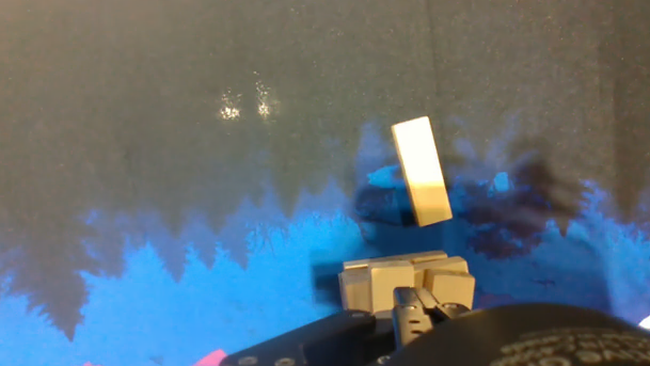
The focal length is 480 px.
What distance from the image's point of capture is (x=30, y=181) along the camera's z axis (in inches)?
13.55

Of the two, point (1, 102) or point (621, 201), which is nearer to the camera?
point (1, 102)

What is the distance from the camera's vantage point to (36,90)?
33.9 cm

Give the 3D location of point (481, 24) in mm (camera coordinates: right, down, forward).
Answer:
(113, -114, 347)

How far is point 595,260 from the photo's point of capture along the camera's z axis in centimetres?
36.5

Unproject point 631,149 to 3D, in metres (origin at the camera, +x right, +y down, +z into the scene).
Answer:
(0.229, -0.025, 0.359)

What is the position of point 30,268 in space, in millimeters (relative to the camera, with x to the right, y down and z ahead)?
(-211, 61, 349)

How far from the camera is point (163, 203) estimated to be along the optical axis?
13.76 inches

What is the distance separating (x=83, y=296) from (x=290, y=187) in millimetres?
169

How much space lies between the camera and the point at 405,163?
35.3 centimetres

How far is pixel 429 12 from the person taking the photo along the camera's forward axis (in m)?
0.345

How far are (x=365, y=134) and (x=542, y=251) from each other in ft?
0.526

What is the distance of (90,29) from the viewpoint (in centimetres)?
33.7

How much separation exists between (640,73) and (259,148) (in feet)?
0.937

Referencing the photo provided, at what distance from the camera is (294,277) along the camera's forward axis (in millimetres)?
358

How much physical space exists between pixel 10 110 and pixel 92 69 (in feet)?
0.209

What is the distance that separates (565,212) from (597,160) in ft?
0.148

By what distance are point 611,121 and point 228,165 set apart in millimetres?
283

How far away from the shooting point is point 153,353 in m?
0.358
